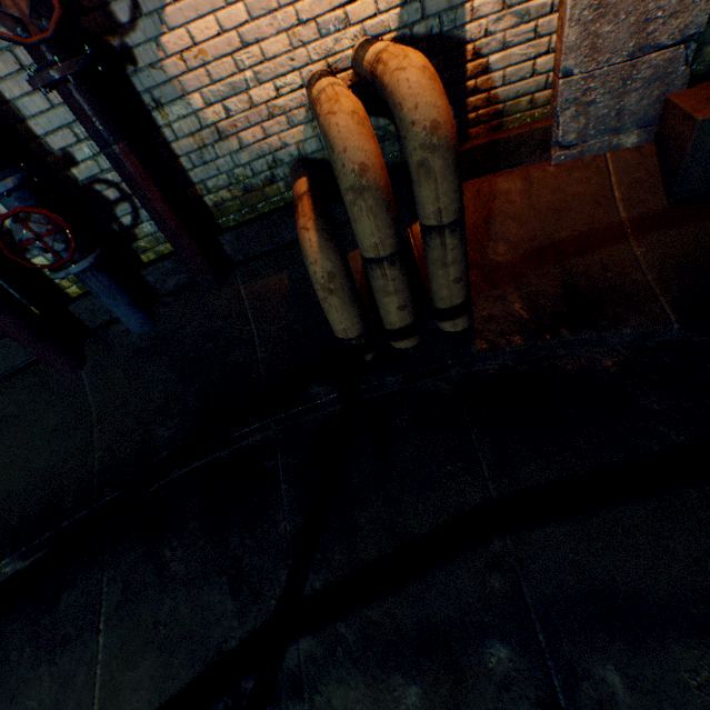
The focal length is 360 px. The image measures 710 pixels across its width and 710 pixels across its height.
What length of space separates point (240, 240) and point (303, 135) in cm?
87

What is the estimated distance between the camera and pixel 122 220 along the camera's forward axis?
2.53m

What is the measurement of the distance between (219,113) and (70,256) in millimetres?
1258

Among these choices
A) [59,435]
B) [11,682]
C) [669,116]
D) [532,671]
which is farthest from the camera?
[59,435]

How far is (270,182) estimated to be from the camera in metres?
2.61

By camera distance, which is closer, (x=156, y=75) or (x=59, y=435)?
(x=156, y=75)

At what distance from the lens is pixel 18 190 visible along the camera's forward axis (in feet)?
6.46

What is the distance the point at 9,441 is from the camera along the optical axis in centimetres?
250

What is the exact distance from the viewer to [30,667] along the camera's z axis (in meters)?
1.68

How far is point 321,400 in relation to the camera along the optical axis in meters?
2.12

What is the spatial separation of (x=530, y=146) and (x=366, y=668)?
3053mm

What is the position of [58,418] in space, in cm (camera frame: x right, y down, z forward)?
(-211, 45, 254)

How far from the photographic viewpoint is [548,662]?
3.93ft

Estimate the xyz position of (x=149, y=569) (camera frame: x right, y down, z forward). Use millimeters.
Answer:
(-1060, 1106, 1834)

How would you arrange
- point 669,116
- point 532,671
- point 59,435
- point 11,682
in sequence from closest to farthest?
point 532,671, point 11,682, point 669,116, point 59,435

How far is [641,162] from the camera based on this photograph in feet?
7.40

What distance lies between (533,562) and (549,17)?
9.35ft

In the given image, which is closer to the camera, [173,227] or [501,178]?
[173,227]

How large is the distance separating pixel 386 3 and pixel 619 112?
5.03ft

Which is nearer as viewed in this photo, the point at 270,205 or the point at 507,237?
the point at 507,237

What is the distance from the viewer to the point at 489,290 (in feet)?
7.40

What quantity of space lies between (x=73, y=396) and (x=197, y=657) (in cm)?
202

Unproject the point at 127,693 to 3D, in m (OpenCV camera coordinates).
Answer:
(-0.96, 1.42, 1.49)
